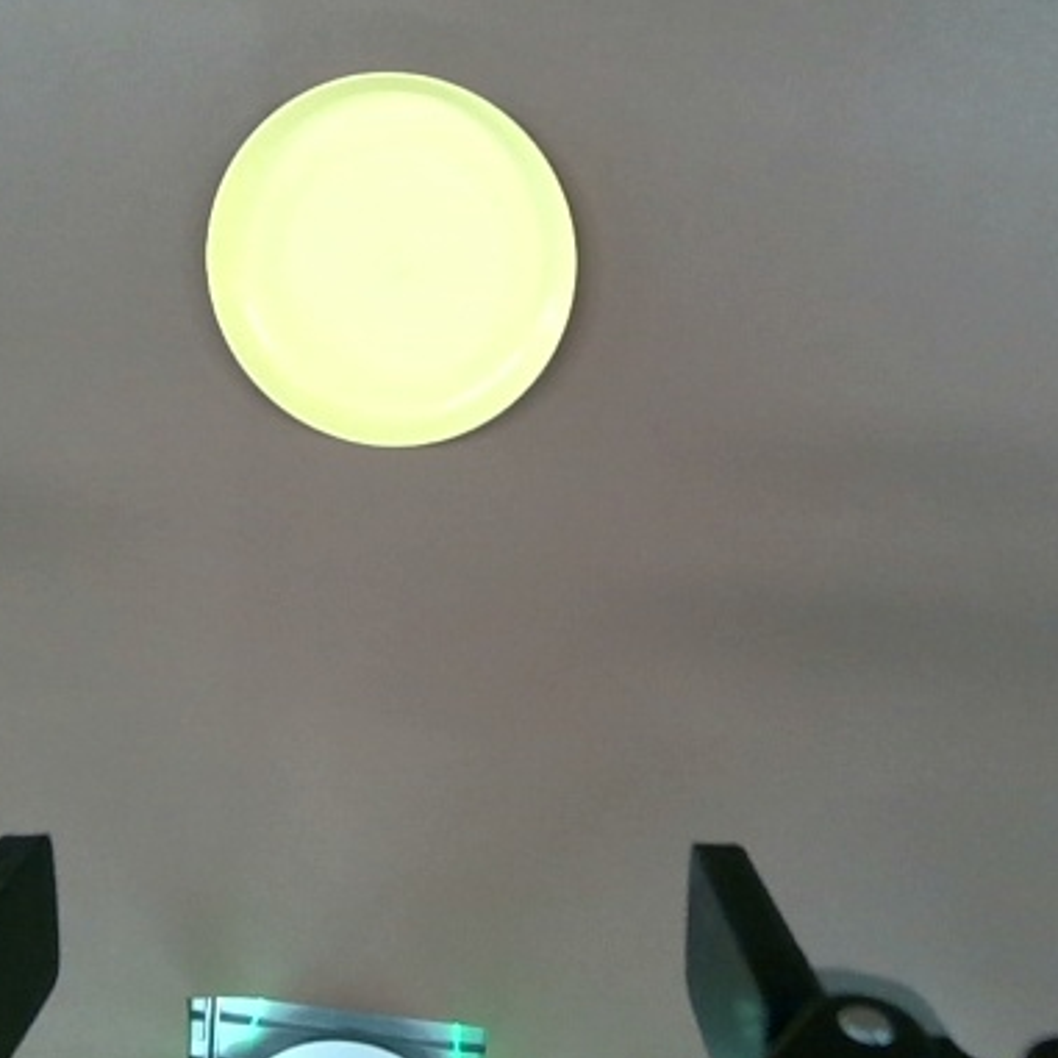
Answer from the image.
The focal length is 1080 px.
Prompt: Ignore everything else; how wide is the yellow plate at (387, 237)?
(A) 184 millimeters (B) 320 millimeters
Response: A

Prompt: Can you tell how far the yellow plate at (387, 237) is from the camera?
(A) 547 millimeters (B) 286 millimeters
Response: A

